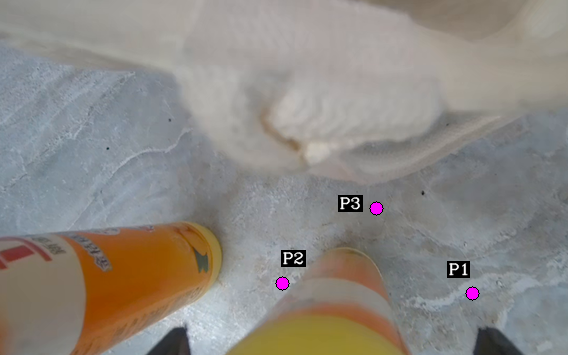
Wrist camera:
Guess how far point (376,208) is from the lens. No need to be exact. 0.26 m
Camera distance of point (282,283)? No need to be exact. 0.27 m
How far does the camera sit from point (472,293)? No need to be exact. 0.24 m
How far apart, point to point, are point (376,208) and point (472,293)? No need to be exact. 0.09 m
